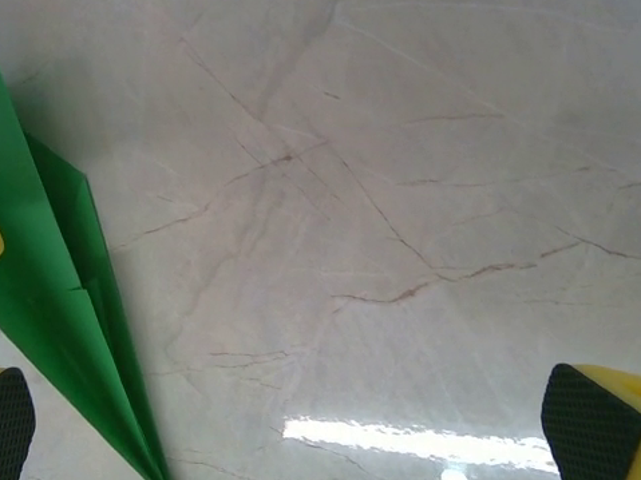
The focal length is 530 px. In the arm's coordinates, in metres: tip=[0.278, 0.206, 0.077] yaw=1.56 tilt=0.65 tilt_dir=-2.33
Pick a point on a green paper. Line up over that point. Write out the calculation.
Green paper: pixel (48, 293)
Spot straight below the gripper: (398, 309)
Gap right in the image ~ -0.133 m
Gap up in the image ~ -0.005 m, after correcting for the viewing angle (in raw pixels, the point is above the landing spot)
Image right, in the arm's axes = (cos(yaw), sin(yaw)) = (cos(1.56), sin(1.56)) = (0.011, 1.000)
Image up, in the arm's axes = (-sin(yaw), cos(yaw)) = (-1.000, 0.011)
Move = gap right * image right + gap up * image up = -0.133 * (0.011, 1.000) + (-0.005) * (-1.000, 0.011) = (0.004, -0.133) m
Target = tip + move = (0.278, 0.206) + (0.004, -0.133) = (0.282, 0.073) m
Length of the move = sqrt(0.004**2 + (-0.133)**2) = 0.133 m
Lined up before the move (within 0.02 m)? 0.133 >= 0.02, so no
